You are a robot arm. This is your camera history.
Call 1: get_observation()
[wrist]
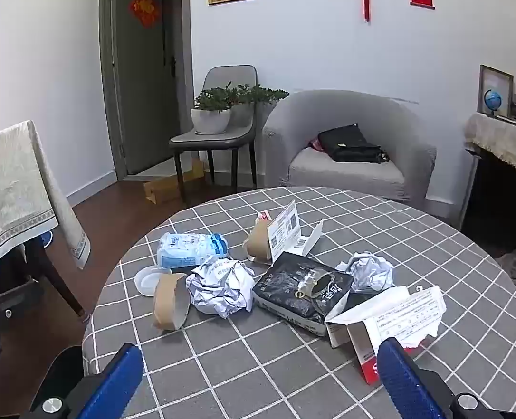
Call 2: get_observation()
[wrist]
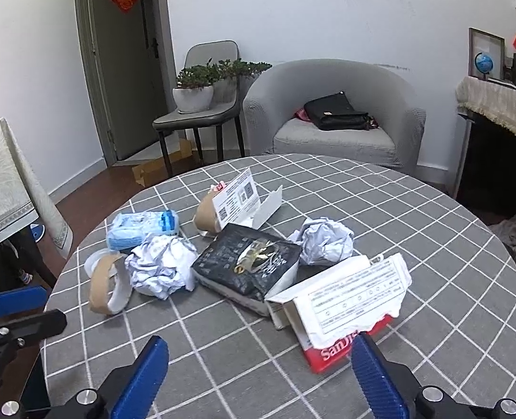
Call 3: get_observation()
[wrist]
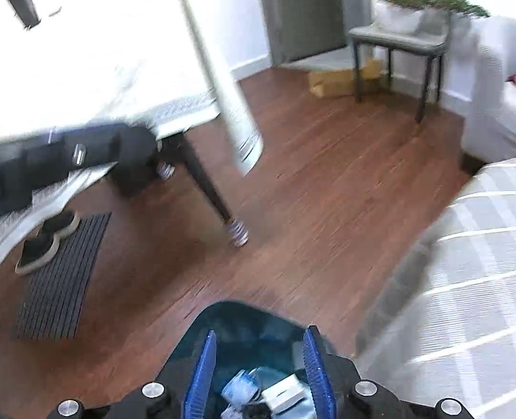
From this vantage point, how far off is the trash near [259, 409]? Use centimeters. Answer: Around 47.7 centimeters.
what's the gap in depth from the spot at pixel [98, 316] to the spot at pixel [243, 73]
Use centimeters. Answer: Roughly 126.6 centimeters farther from the camera.
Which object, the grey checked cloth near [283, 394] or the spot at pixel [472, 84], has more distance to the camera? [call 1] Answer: Looks like the spot at pixel [472, 84].
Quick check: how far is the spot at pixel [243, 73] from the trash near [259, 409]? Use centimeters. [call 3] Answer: Roughly 210.0 centimeters.
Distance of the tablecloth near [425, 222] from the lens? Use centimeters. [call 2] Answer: The tablecloth near [425, 222] sits about 28.8 centimeters away.
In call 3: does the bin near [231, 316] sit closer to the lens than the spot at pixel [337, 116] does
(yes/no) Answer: yes
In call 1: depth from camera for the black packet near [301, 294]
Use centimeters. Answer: Roughly 22.6 centimeters from the viewpoint.
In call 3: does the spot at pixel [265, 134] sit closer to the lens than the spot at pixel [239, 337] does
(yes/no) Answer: no
